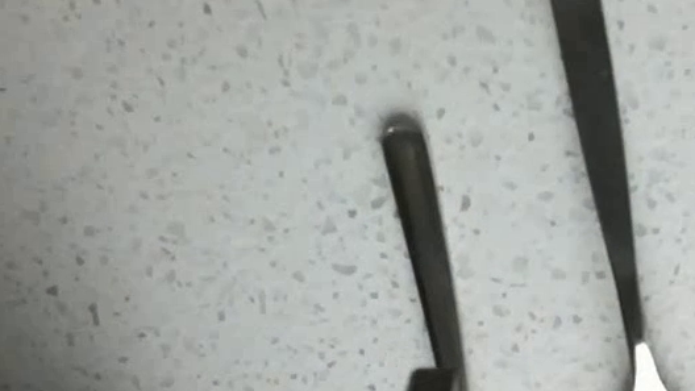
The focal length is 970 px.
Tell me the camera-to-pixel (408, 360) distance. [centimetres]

25.8 cm or so.

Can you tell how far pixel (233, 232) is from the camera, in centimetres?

Maybe 26.5 cm.

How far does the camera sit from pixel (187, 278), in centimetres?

27.0 cm from the camera.

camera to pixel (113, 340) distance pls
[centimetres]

Approximately 27.9 cm.

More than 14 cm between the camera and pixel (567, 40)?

yep

